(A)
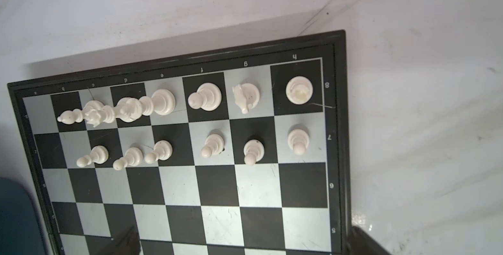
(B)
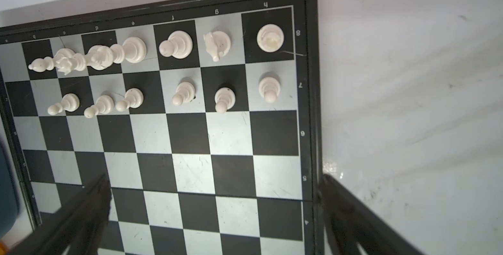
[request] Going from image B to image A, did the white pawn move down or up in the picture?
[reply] down
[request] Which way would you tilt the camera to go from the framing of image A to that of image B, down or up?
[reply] down
